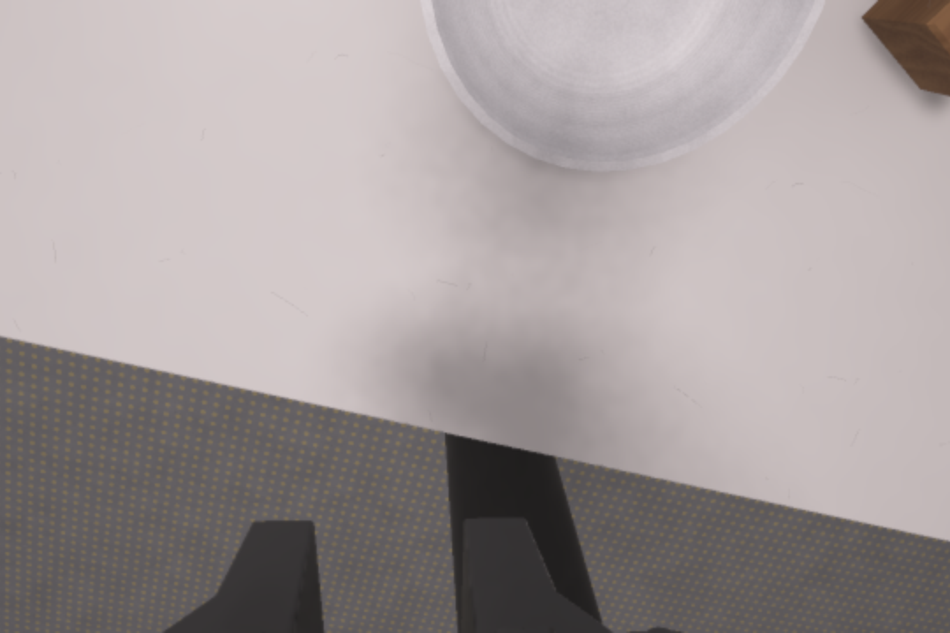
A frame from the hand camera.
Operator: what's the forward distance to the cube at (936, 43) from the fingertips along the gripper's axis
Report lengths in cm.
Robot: About 12.9 centimeters along the axis.
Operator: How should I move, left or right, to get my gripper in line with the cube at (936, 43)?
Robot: Right for the cube at (936, 43).
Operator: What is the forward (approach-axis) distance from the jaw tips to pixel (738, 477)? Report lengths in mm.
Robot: About 162 millimeters, forward only.
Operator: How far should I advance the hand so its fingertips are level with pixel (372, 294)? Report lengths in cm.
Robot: 16.1 centimeters or so.
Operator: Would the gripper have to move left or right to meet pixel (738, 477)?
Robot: Right, that's it.
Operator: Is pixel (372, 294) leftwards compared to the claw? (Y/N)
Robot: Y.
